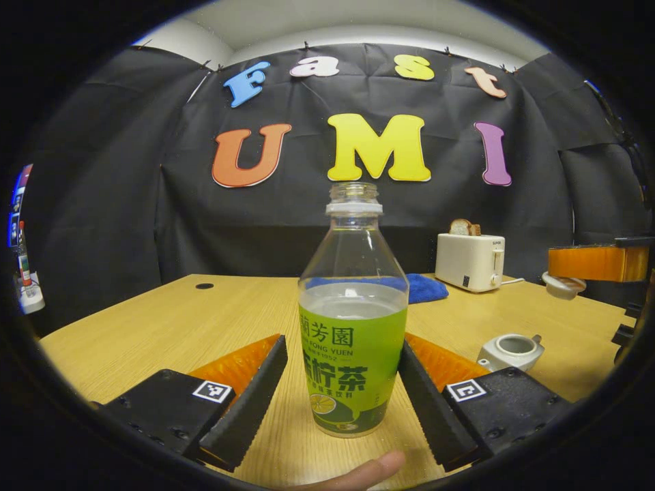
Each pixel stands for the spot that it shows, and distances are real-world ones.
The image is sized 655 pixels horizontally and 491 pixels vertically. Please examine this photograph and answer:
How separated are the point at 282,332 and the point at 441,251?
480 millimetres

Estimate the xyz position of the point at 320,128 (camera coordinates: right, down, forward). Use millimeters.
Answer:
(-28, -422, 595)

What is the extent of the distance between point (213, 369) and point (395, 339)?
0.103 m

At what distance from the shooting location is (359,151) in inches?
22.93

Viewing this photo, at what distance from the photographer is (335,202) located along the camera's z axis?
0.113 metres

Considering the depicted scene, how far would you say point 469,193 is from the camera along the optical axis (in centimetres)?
56.0

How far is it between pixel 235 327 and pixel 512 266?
2.624ft

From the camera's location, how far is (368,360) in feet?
0.315

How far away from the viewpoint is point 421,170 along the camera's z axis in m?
0.571

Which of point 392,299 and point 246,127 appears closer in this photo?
point 392,299

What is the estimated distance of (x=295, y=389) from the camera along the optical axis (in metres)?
0.165

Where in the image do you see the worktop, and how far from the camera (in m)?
[189,320], 0.289 m

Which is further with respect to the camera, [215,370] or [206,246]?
[206,246]

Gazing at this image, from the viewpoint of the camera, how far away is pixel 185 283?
1.651 ft

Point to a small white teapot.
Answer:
[511, 351]

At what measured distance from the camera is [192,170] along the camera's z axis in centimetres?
61.6

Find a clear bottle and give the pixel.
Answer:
[353,320]

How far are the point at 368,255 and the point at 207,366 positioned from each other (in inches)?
4.51

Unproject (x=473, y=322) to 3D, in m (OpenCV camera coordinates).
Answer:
(0.238, 0.145, 0.275)

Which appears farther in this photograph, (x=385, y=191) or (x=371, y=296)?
(x=385, y=191)
